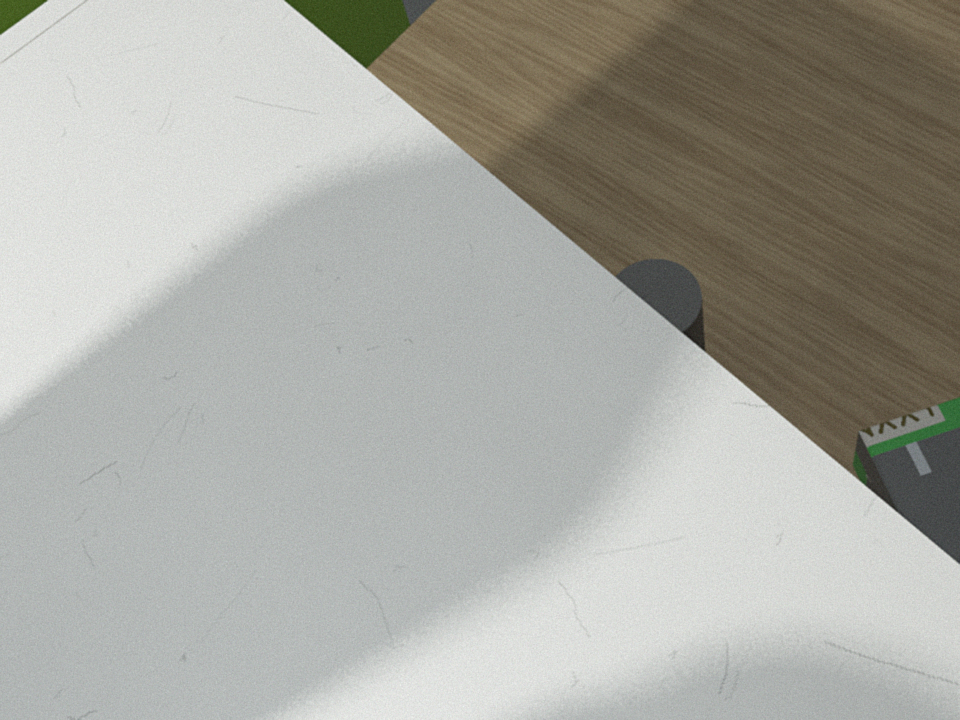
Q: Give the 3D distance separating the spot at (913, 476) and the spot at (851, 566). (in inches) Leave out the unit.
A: 9.1
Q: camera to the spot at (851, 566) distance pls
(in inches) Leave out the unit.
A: 8.0
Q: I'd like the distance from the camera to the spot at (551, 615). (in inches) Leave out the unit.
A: 8.2
